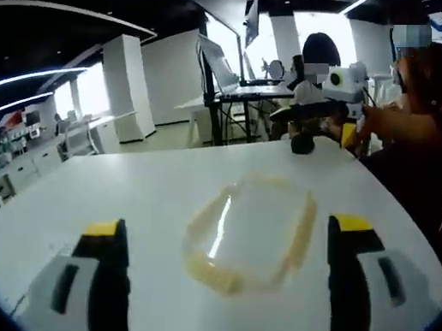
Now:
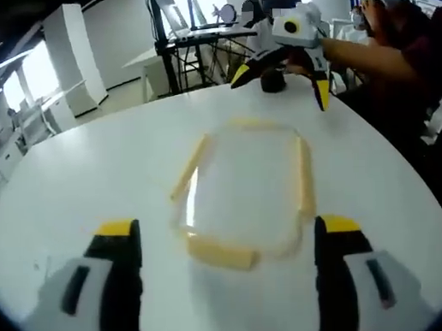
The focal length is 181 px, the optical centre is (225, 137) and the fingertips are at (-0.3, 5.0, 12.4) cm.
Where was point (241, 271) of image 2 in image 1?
[226, 294]
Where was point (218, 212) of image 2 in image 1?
[223, 247]
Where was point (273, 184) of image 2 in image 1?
[274, 233]
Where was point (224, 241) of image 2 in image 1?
[221, 266]
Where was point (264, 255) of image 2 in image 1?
[247, 284]
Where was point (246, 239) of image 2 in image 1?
[240, 268]
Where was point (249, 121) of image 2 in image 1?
[274, 178]
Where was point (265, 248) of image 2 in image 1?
[250, 278]
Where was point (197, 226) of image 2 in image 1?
[203, 254]
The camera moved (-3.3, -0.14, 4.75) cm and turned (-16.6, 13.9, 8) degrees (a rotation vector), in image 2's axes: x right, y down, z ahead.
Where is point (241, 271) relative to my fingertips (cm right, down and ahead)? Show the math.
In image 1: (226, 294)
Lens distortion: too large to triangulate
Depth by eye ≈ 13.1 cm
Right of the camera ≈ 1.5 cm
Down from the camera ≈ 12.3 cm
From the fingertips = (right, down, depth) - fingertips = (1.5, 12.3, 13.1) - (-0.3, 5.0, 12.4) = (1.8, 7.3, 0.7) cm
Between the fingers? no
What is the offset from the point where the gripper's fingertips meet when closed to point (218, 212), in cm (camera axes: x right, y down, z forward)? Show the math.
In image 1: (223, 247)
Lens distortion: too large to triangulate
Depth by eye ≈ 18.9 cm
Right of the camera ≈ -0.8 cm
Down from the camera ≈ 8.4 cm
From the fingertips = (right, down, depth) - fingertips = (-0.8, 8.4, 18.9) - (-0.3, 5.0, 12.4) = (-0.5, 3.4, 6.5) cm
Between the fingers? no
